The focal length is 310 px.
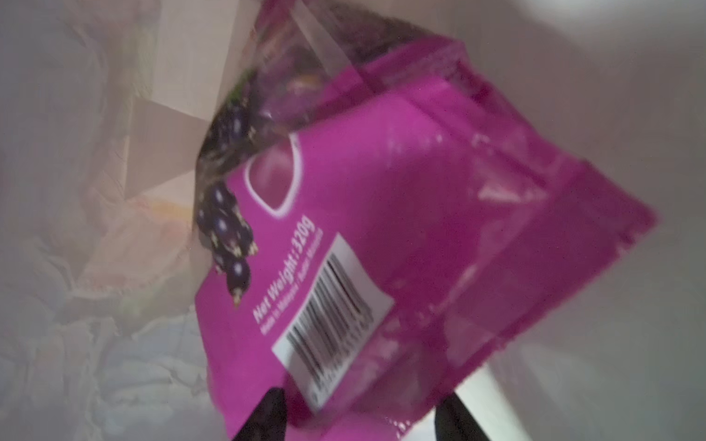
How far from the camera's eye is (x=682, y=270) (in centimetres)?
10.3

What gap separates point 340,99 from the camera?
0.338 ft

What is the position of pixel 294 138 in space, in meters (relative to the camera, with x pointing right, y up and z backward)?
(-0.019, 0.025, -0.102)

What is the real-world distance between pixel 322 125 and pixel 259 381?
9.2 centimetres

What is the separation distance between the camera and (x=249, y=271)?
0.408ft

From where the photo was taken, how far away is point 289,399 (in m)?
0.108

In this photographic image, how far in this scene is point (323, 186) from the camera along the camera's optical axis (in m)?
0.099

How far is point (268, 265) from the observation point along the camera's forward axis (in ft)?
0.384

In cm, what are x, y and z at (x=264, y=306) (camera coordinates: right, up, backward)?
(-3.4, -3.0, -11.9)

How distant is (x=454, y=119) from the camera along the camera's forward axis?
3.07 inches

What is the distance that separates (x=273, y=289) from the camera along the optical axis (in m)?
0.115

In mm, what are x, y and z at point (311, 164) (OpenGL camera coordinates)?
(-13, 16, -99)

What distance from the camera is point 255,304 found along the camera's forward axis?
12.3cm

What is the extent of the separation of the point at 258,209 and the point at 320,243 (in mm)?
31
